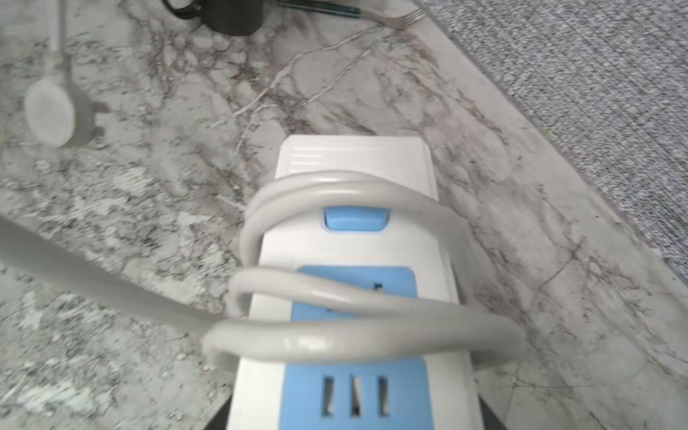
### Depth to the spot at (320,233), please. Answer in a sentence.
The camera is 9.2 cm from the spot at (320,233).

### Estimate how far the spot at (261,28) lies from the spot at (200,245) in the physical scene. Answer in a sentence.
My estimate is 29.8 cm.

### Estimate how far from the lens the spot at (33,120) is. Answer in a sentence.
It's 31.0 cm away.

